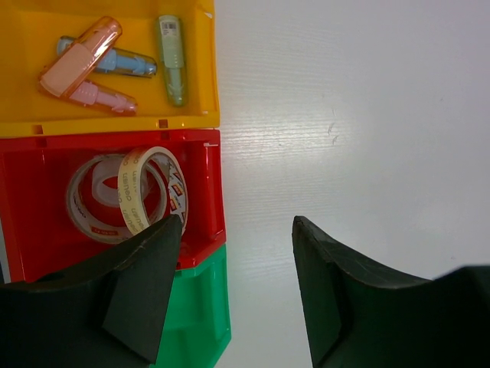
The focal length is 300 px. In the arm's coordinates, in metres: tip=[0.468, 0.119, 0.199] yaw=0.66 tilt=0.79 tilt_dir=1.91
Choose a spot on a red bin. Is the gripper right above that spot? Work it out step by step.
Red bin: at (208, 207)
Where the gripper would land: (192, 182)
Gap right in the image ≈ 0.012 m
Gap up in the image ≈ -0.023 m
Image right, in the arm's axes = (cos(yaw), sin(yaw)) = (cos(0.66), sin(0.66)) = (0.790, 0.613)
Image up, in the arm's axes = (-sin(yaw), cos(yaw)) = (-0.613, 0.790)
Move = gap right · image right + gap up · image up = 0.012 · (0.790, 0.613) + (-0.023) · (-0.613, 0.790) = (0.024, -0.011) m
Goal = tip + move = (0.468, 0.119) + (0.024, -0.011) = (0.492, 0.108) m
Length of the move = √(0.024² + (-0.011)²) = 0.026 m
Lined up (within 0.02 m)? 0.026 ≥ 0.02, so no
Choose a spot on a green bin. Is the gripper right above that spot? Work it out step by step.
Green bin: at (200, 322)
Where the gripper would land: (192, 182)
Gap right in the image ≈ 0.006 m
Gap up in the image ≈ -0.172 m
Image right, in the arm's axes = (cos(yaw), sin(yaw)) = (cos(0.66), sin(0.66)) = (0.790, 0.613)
Image up, in the arm's axes = (-sin(yaw), cos(yaw)) = (-0.613, 0.790)
Move = gap right · image right + gap up · image up = 0.006 · (0.790, 0.613) + (-0.172) · (-0.613, 0.790) = (0.110, -0.132) m
Goal = tip + move = (0.468, 0.119) + (0.110, -0.132) = (0.578, -0.013) m
Length of the move = √(0.110² + (-0.132)²) = 0.172 m
Lined up (within 0.02 m)? 0.172 ≥ 0.02, so no
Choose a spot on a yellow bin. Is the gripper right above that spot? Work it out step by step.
Yellow bin: at (23, 115)
Where the gripper would land: (192, 182)
Gap right in the image ≈ -0.146 m
Gap up in the image ≈ 0.065 m
Image right, in the arm's axes = (cos(yaw), sin(yaw)) = (cos(0.66), sin(0.66)) = (0.790, 0.613)
Image up, in the arm's axes = (-sin(yaw), cos(yaw)) = (-0.613, 0.790)
Move = gap right · image right + gap up · image up = -0.146 · (0.790, 0.613) + 0.065 · (-0.613, 0.790) = (-0.155, -0.038) m
Goal = tip + move = (0.468, 0.119) + (-0.155, -0.038) = (0.313, 0.081) m
Length of the move = √((-0.155)² + (-0.038)²) = 0.160 m
Lined up (within 0.02 m)? 0.160 ≥ 0.02, so no
